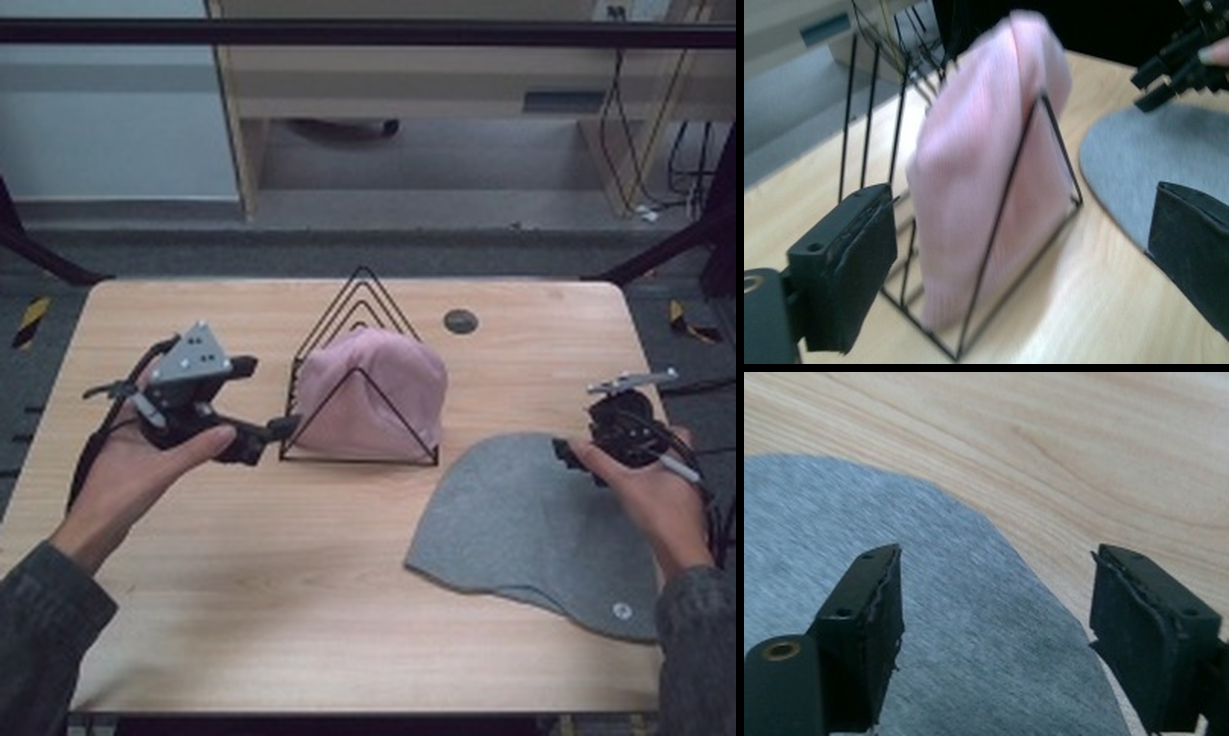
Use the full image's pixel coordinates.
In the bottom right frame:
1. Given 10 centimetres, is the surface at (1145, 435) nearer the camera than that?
no
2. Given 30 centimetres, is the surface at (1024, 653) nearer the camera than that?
yes
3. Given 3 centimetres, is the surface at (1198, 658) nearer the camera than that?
no
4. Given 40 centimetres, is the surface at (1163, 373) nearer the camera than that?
yes
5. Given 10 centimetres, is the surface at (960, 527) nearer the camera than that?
no
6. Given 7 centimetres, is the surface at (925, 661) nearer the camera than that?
no
